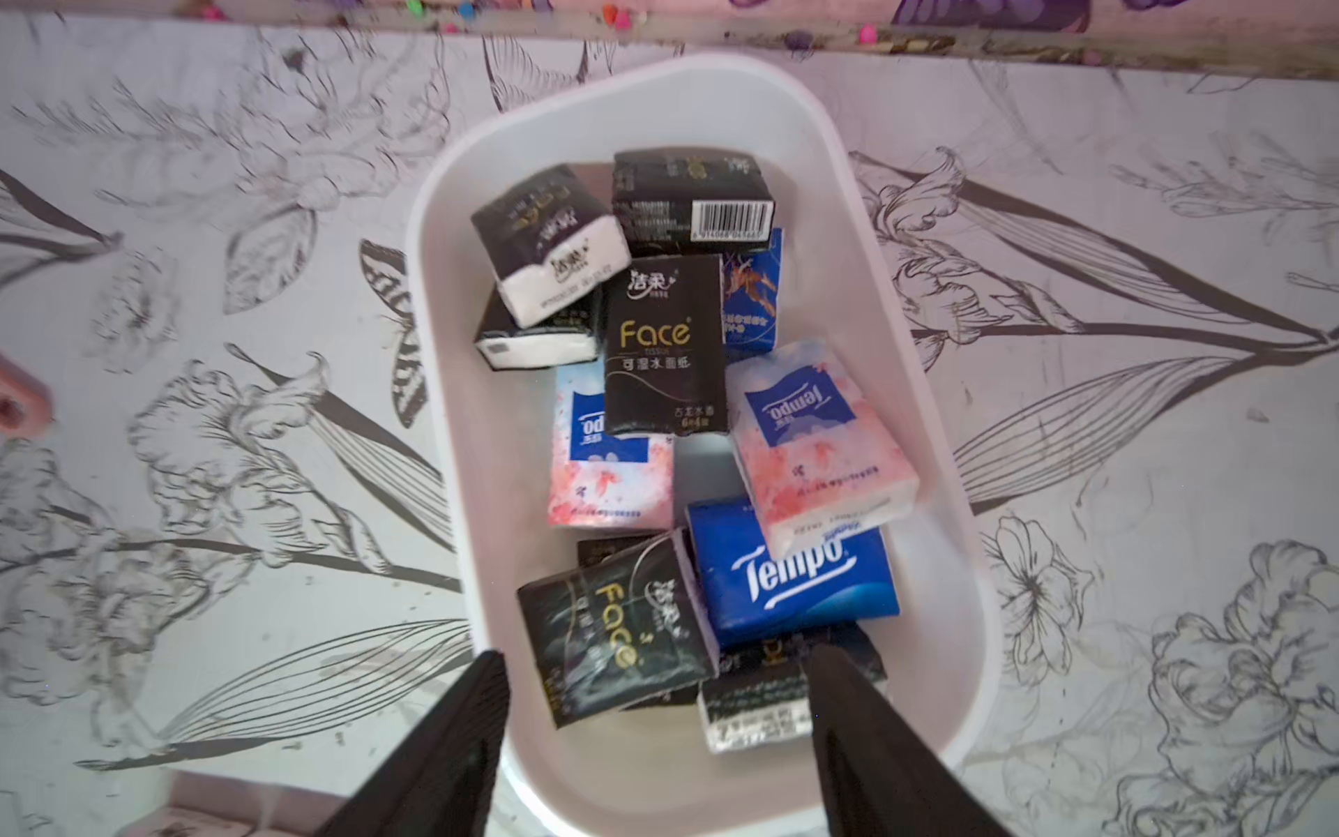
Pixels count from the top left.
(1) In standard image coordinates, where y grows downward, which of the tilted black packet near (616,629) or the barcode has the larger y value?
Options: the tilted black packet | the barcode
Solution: the tilted black packet
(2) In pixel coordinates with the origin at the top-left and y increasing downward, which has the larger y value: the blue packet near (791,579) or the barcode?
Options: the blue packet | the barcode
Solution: the blue packet
